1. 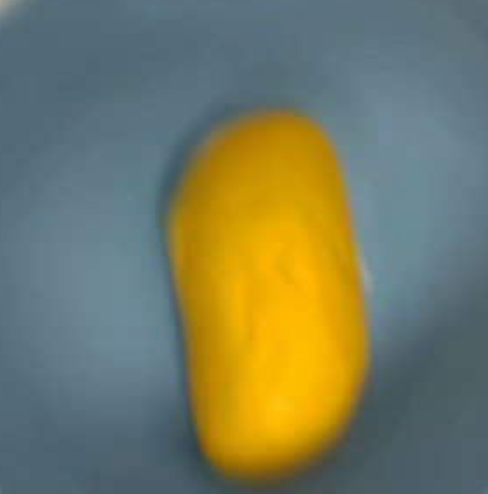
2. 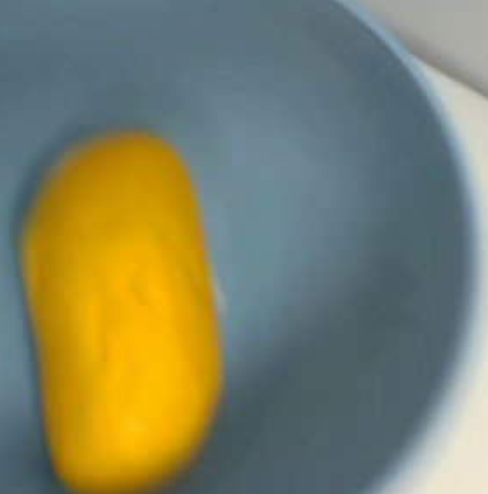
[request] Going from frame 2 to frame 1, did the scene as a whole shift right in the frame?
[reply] Yes.
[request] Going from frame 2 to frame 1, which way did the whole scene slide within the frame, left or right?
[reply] Right.
